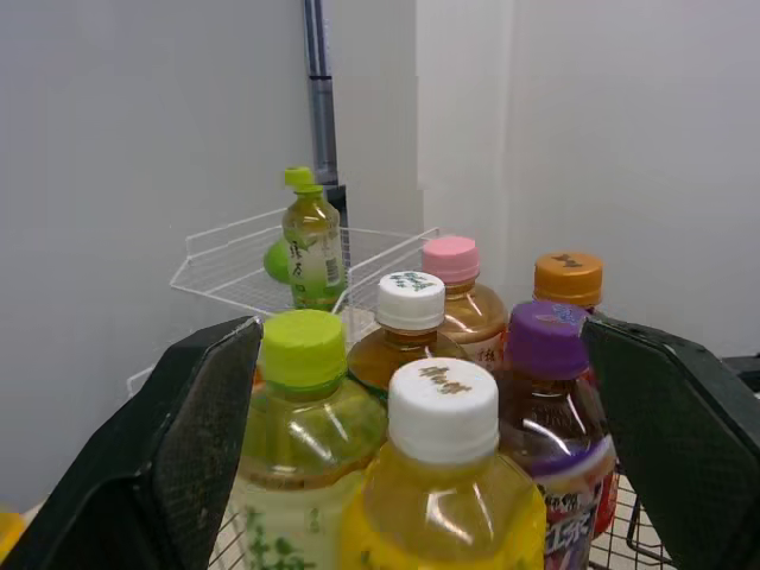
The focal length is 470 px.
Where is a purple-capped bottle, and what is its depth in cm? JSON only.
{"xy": [550, 415], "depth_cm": 18.9}
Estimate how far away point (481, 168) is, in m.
0.851
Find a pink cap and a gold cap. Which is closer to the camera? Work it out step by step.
Pink cap: pixel (457, 266), depth ≈ 28.2 cm
Gold cap: pixel (568, 276), depth ≈ 21.6 cm
Comparison: 21.6 < 28.2
Answer: gold cap
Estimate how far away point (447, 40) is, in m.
0.742
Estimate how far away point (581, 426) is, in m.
0.185
